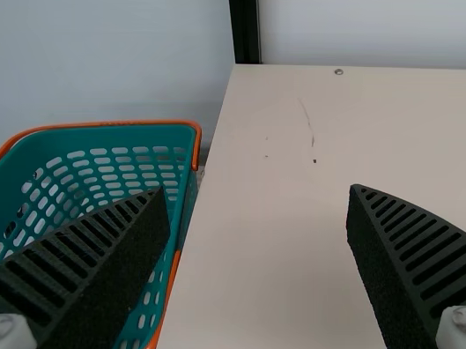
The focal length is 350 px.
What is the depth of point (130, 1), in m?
0.538
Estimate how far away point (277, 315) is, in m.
0.288
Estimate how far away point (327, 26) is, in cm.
55.0
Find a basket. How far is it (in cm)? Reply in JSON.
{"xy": [61, 172], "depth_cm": 55.2}
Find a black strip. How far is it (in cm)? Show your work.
Position in the image: (242, 40)
Endpoints: (231, 25), (258, 23)
Apparent size = √((258 - 231)² + (25 - 23)²) = 27 px
True size ≈ 4.1 cm
Distance from the camera = focal length · true size / apparent size = 350 · 4.1 / 27 = 53.1 cm
